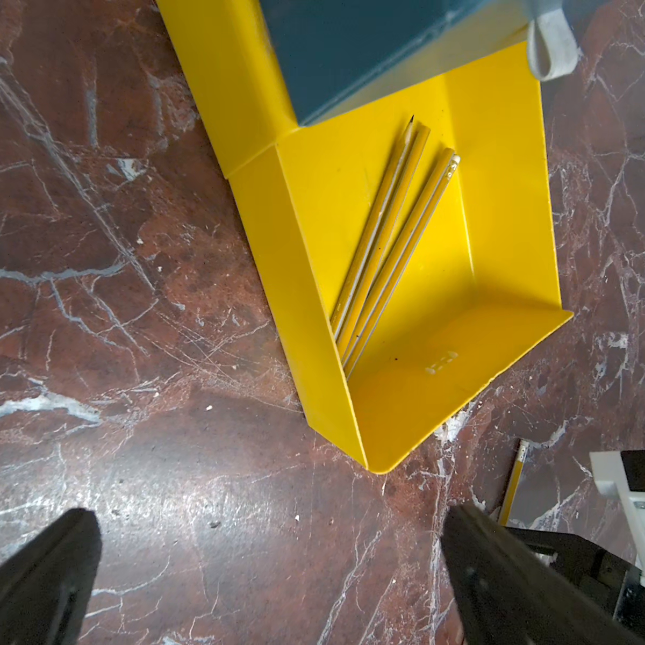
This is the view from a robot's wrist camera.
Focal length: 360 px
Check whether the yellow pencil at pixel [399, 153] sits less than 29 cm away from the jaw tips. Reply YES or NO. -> YES
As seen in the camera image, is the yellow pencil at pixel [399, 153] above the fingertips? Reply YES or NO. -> YES
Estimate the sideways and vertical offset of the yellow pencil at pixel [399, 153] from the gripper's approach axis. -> right: 8.6 cm / up: 7.2 cm
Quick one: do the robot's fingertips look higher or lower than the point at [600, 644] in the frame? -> higher
